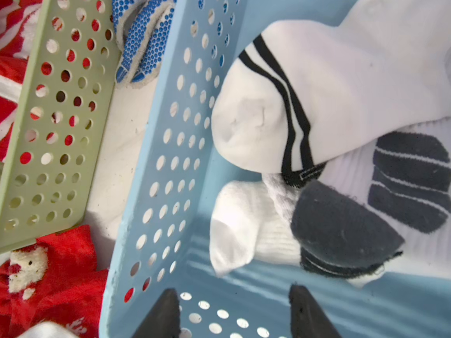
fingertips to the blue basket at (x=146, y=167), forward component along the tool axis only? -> 0.058 metres
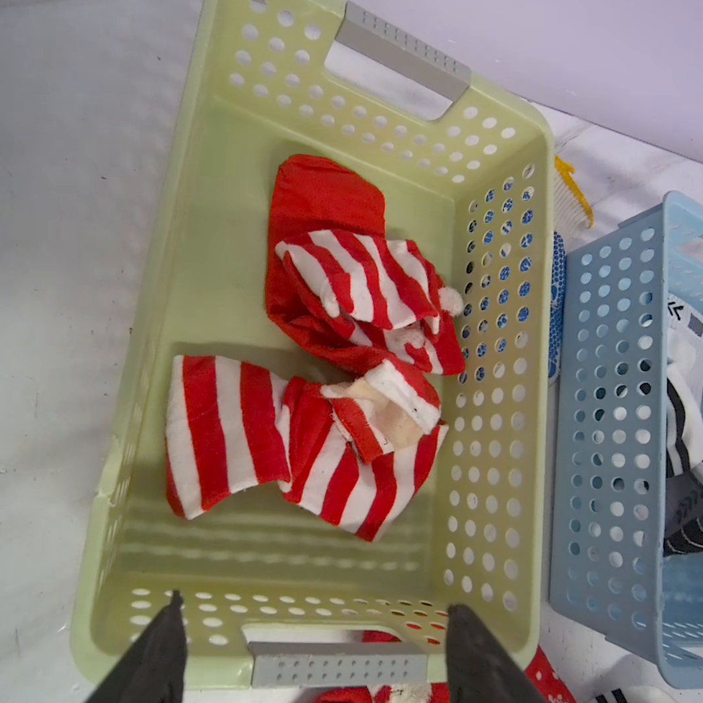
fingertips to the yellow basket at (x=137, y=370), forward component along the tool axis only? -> 0.088 metres
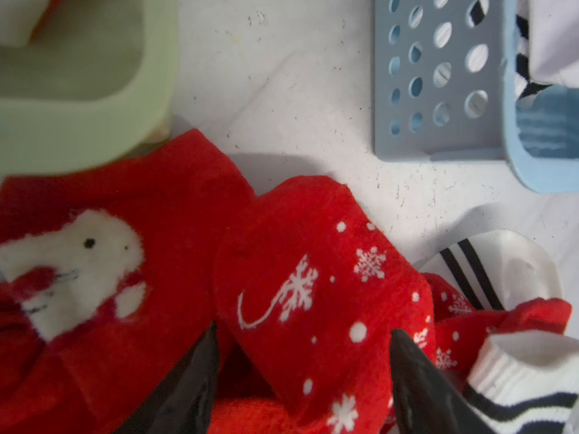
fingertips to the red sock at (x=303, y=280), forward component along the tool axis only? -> 0.016 metres
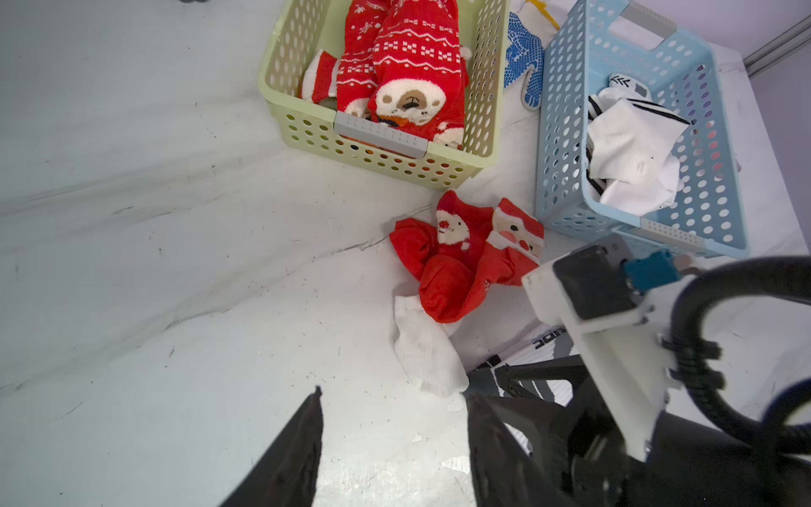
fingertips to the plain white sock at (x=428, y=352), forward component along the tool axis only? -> 0.126 metres
